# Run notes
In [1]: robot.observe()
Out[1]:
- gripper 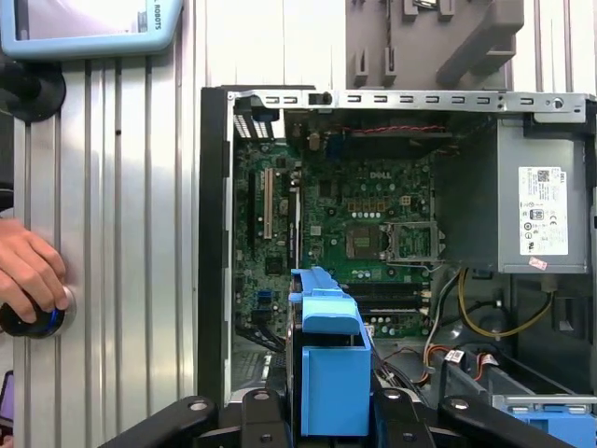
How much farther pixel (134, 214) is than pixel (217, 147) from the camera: 17.5 cm.
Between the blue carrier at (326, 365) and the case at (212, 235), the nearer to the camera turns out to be the blue carrier.
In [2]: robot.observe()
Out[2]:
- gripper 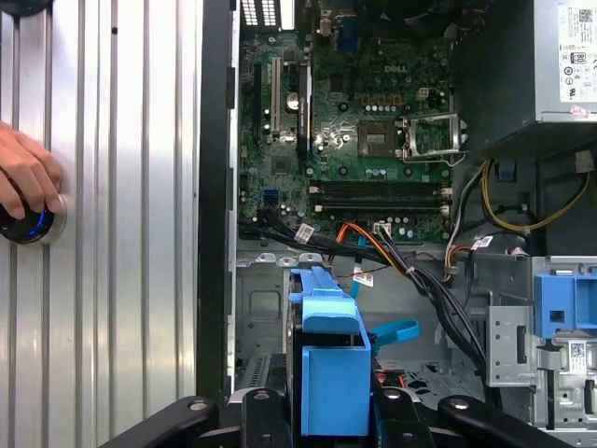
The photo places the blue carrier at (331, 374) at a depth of 10.8 cm.
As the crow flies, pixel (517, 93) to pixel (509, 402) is 26.0 cm.
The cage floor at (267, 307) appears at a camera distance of 43.6 cm.
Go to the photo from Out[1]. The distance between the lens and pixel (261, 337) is 41.4 cm.
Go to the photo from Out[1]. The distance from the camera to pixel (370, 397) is 11.3 cm.
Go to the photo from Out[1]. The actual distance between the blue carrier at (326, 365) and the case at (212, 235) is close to 21.6 cm.
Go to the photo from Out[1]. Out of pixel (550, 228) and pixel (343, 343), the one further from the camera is pixel (550, 228).
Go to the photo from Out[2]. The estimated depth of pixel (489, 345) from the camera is 27.8 cm.
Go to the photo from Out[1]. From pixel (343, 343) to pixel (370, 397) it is 1.9 cm.
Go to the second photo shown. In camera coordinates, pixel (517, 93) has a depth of 31.1 cm.
